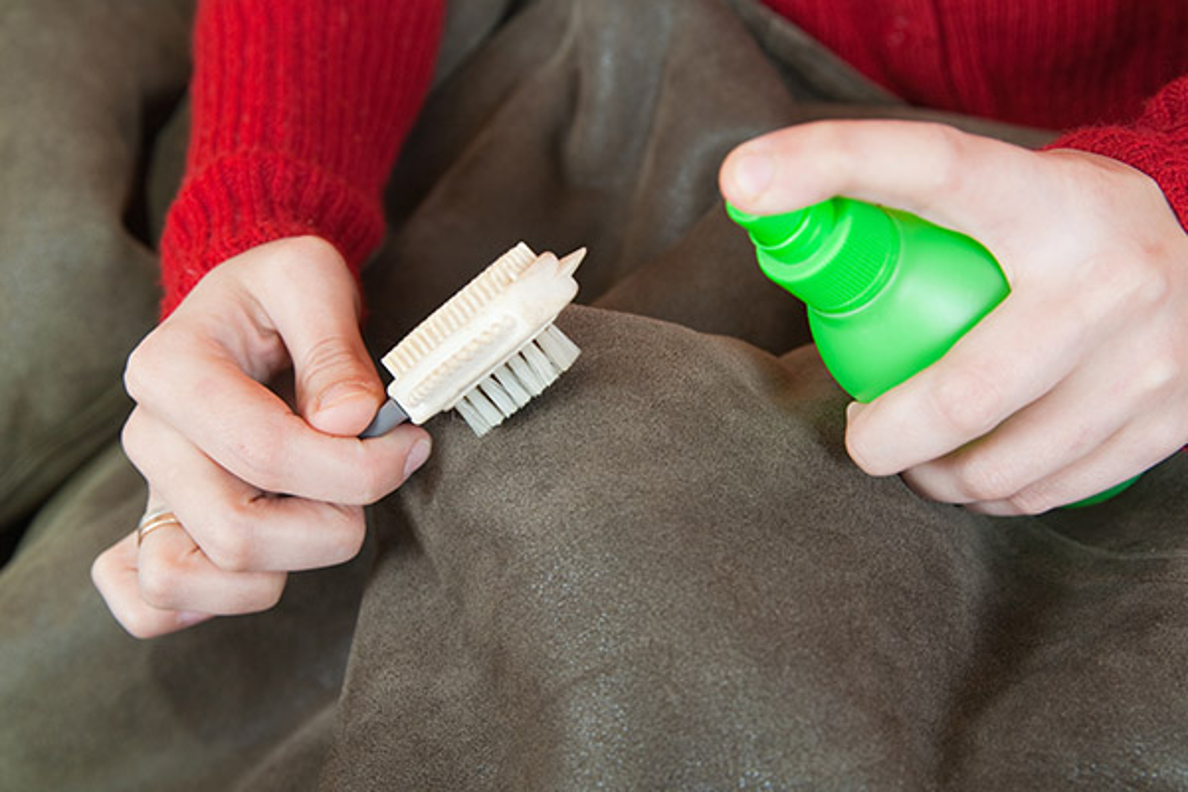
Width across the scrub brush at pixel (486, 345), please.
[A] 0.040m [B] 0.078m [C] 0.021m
[A] 0.040m

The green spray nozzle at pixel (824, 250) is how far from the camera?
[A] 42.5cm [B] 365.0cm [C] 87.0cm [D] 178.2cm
[A] 42.5cm

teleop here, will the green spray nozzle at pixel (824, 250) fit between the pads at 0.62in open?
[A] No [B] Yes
[A] No

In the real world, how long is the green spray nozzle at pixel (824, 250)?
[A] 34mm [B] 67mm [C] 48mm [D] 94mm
[C] 48mm

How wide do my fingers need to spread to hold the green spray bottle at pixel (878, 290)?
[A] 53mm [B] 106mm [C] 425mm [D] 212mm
[A] 53mm

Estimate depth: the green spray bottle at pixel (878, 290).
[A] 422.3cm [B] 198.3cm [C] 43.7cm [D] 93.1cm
[C] 43.7cm

